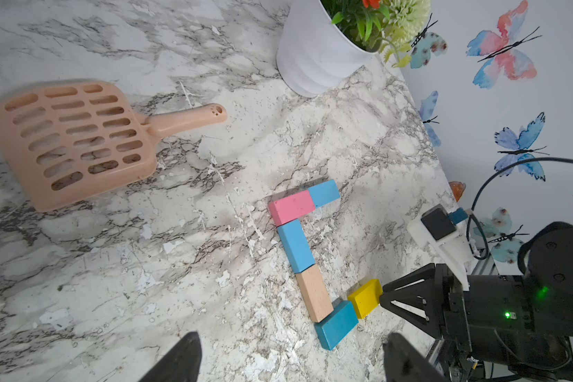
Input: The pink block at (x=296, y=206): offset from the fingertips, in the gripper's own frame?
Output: Right: 1 cm; down: 5 cm; forward: 21 cm.
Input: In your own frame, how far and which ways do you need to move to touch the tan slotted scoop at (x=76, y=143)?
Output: Left: 17 cm; up: 5 cm; forward: 13 cm.
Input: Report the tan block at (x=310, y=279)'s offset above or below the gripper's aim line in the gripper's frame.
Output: Down: 11 cm.
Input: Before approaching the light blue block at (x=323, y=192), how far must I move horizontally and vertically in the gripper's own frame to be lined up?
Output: Right: 5 cm; down: 5 cm.
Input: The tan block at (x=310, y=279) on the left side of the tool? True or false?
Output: False.
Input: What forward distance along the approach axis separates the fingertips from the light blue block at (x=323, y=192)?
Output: 25 cm.
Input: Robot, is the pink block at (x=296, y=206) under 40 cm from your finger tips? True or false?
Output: True.
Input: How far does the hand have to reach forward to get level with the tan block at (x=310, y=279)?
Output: 16 cm.
